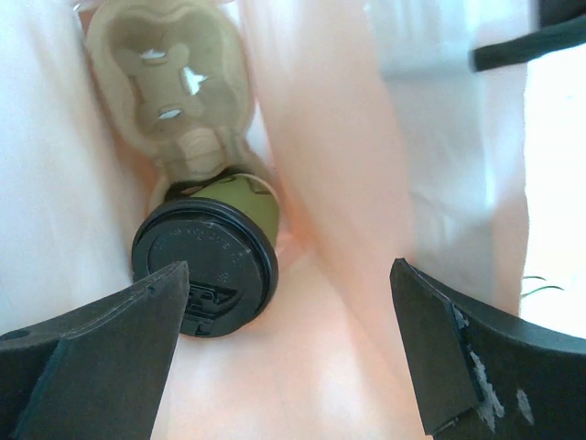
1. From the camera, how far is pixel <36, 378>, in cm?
It's about 6.2 centimetres away.
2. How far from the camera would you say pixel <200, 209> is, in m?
About 0.197 metres.
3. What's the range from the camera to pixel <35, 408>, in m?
0.063 metres from the camera.
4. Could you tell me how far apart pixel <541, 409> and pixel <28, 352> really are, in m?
It's about 0.088 metres.
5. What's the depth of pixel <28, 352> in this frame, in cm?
The depth is 6.0 centimetres.
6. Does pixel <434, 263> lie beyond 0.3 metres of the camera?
Nope.
